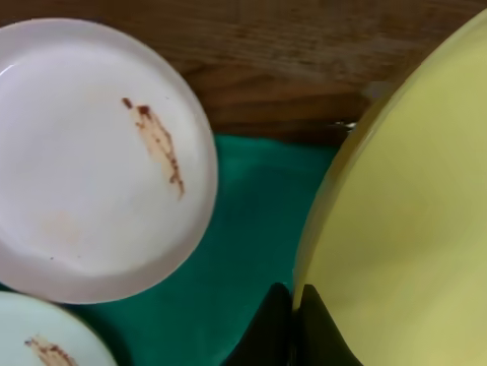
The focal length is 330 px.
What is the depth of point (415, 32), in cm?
26.1
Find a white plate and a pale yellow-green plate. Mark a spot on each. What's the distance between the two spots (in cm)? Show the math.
White plate: pixel (91, 157), depth ≈ 23.8 cm
Pale yellow-green plate: pixel (457, 254), depth ≈ 10.4 cm
Gap in the image plane ≈ 20.3 cm
Depth gap = 23.8 − 10.4 = 13.4 cm
Distance = √(gap in the image plane² + depth gap²) = √(20.3² + 13.4²) = 24.3 cm
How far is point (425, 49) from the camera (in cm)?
26.2
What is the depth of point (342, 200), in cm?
8.9
